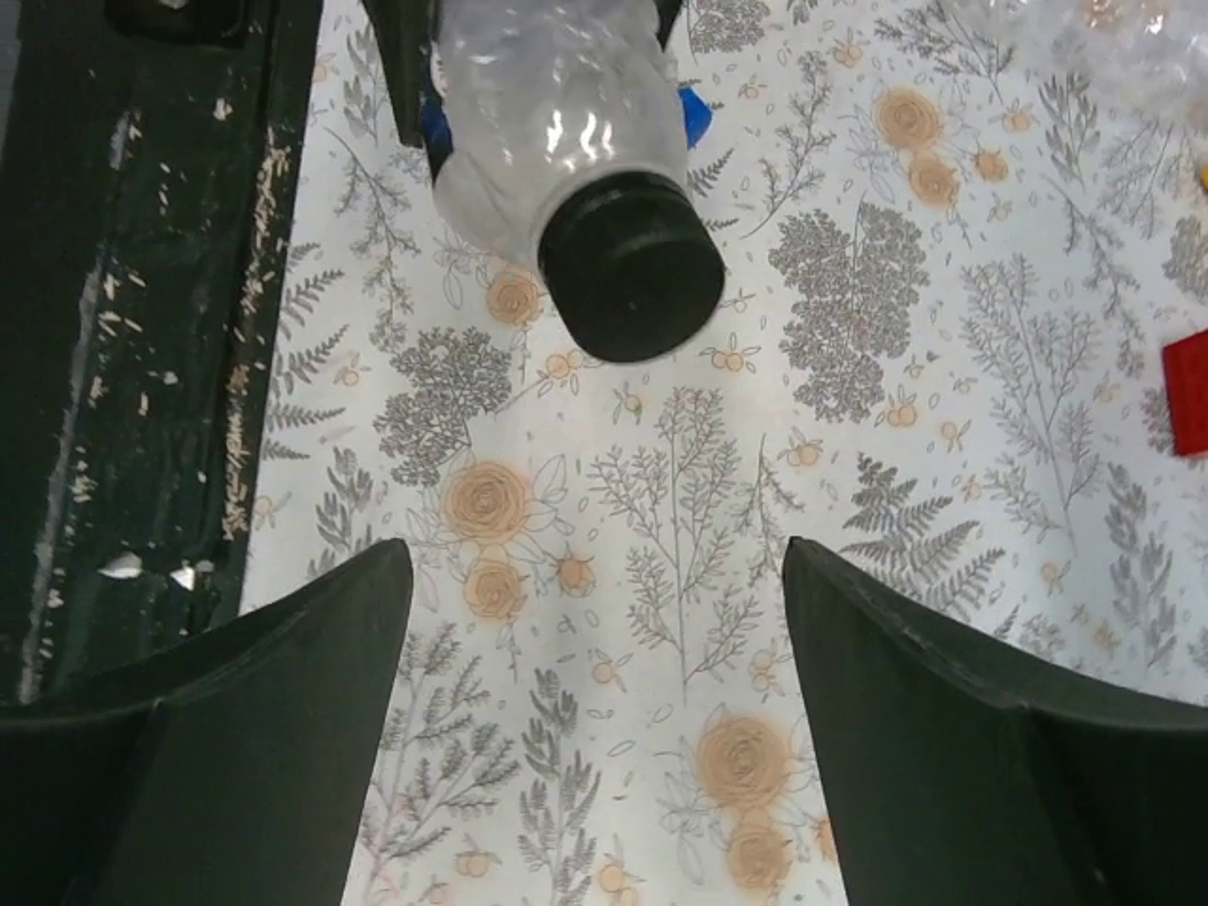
The black cap lies at roughly 12.0 cm from the camera.
From the image, the width of the black cap is estimated at 2.8 cm.
